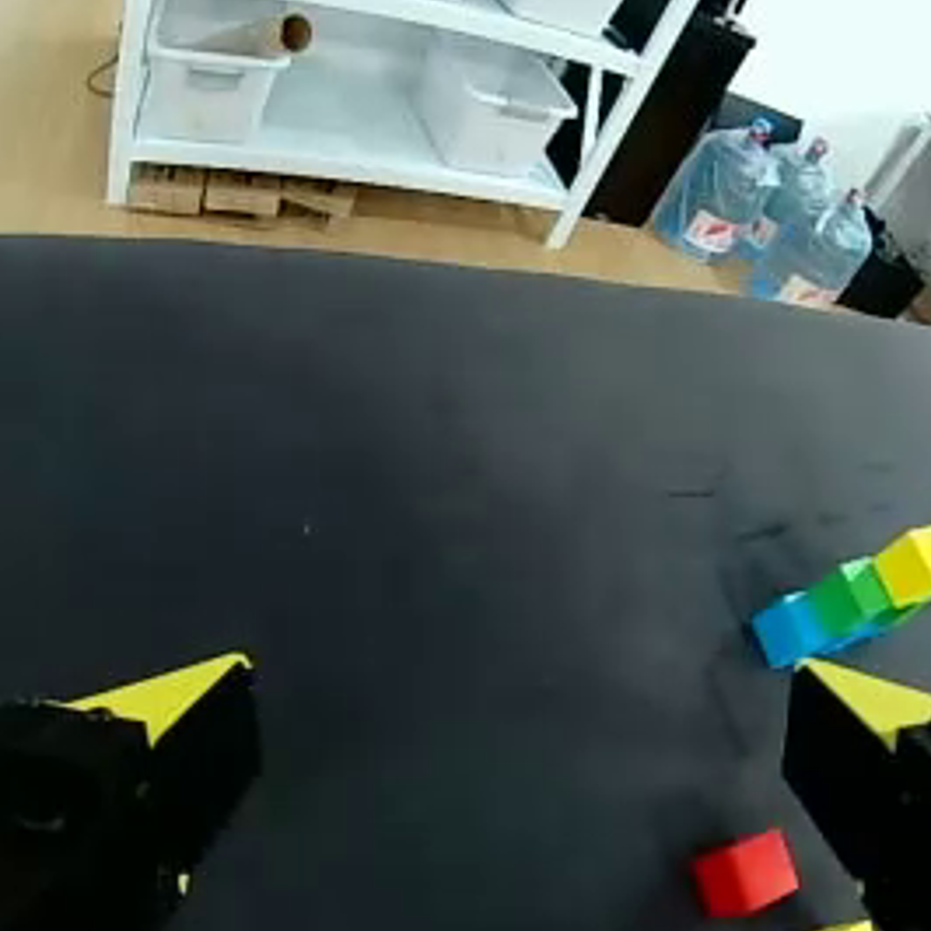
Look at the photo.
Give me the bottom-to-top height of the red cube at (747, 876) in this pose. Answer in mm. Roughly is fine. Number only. 31
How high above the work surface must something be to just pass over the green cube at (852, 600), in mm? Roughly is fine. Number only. 61
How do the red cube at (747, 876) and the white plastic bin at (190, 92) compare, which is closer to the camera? red cube
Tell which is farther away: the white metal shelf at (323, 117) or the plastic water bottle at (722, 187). plastic water bottle
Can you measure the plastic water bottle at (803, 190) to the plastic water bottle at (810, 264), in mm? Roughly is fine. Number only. 215
